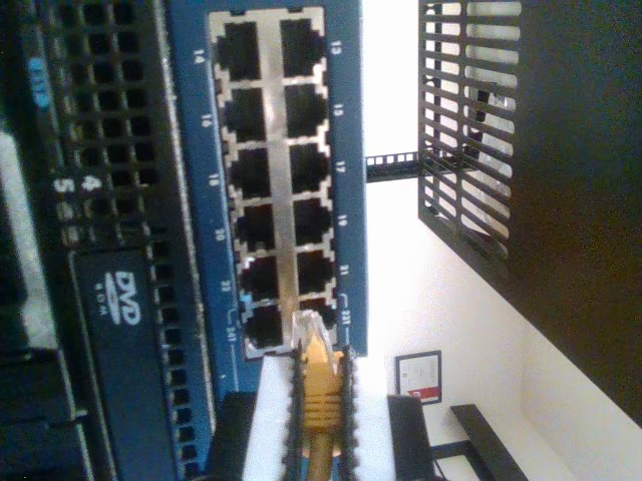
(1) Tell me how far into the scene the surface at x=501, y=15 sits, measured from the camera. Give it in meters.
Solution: ~0.395 meters
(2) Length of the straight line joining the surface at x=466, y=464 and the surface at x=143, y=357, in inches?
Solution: ~162.2 inches
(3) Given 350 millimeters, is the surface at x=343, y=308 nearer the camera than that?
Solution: yes
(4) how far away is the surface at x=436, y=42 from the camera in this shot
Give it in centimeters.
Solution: ~51.8 centimeters
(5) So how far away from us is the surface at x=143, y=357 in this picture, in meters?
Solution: ~0.146 meters
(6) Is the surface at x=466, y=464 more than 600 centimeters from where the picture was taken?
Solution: no
